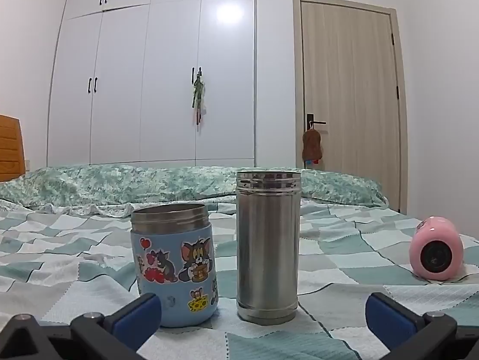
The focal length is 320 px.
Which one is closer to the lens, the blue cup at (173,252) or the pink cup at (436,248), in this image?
The blue cup
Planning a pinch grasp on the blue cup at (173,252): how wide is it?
0.076 meters
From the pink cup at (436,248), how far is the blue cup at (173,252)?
0.333 meters
